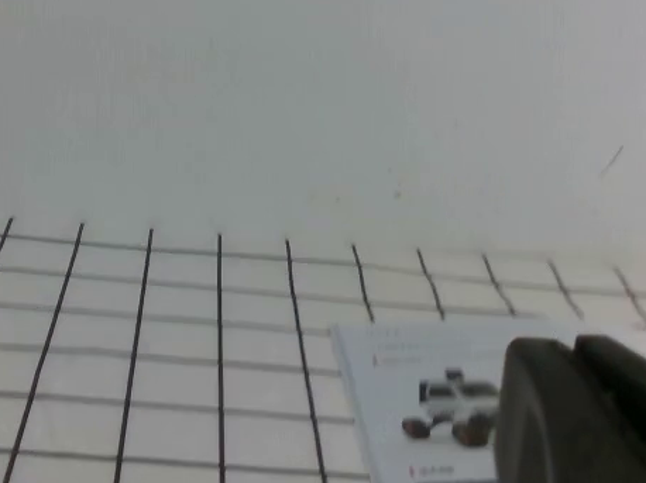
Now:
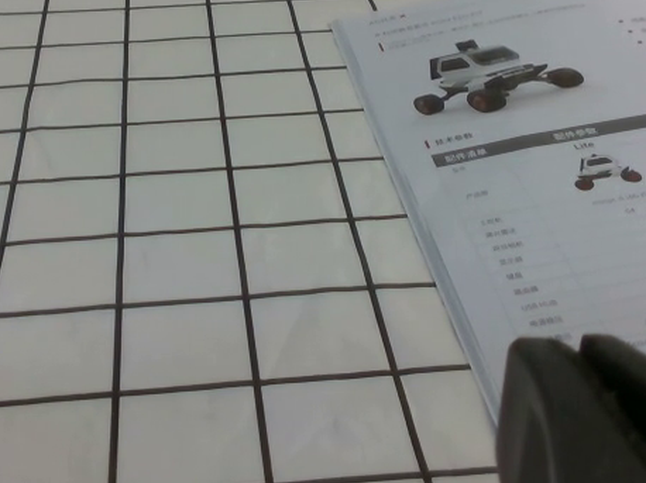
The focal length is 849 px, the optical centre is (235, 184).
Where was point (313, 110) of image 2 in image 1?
[307, 414]
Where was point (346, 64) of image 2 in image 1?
[341, 370]
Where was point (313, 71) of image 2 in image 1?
[310, 373]
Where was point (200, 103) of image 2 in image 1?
[201, 391]
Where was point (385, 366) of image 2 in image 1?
out of view
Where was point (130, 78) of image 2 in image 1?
[138, 354]
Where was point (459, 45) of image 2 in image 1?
[447, 372]
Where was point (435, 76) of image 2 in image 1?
[423, 400]
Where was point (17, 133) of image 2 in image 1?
[25, 398]
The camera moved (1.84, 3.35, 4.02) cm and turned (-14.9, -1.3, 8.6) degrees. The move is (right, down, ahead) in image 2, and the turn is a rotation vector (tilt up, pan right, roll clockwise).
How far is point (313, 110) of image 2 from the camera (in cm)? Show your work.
Same point in image 1: (307, 414)
Lens distortion: small
Without the rotation = (307, 414) rotated by (14.9, 1.3, -8.6) degrees = (340, 175)
Shift in y = 175 - 110 = 65 px
Pixels from centre = 175 - 184 = -9 px
Depth = (focal length * move down - pixels from centre * move ahead) / shift = (849 * 3.35 - (-9) * 4.02) / 65 = (2844.15 - (-36.18)) / 65 = 2880.33 / 65 = 44.3 cm
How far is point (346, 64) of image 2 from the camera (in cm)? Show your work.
Same point in image 1: (341, 370)
Lens distortion: small
Without the rotation = (341, 370) rotated by (14.9, 1.3, -8.6) degrees = (368, 128)
Shift in y = 128 - 64 = 64 px
Pixels from centre = 128 - 184 = -56 px
Depth = (focal length * move down - pixels from centre * move ahead) / shift = (849 * 3.35 - (-56) * 4.02) / 64 = (2844.15 - (-225.12)) / 64 = 3069.27 / 64 = 48.0 cm
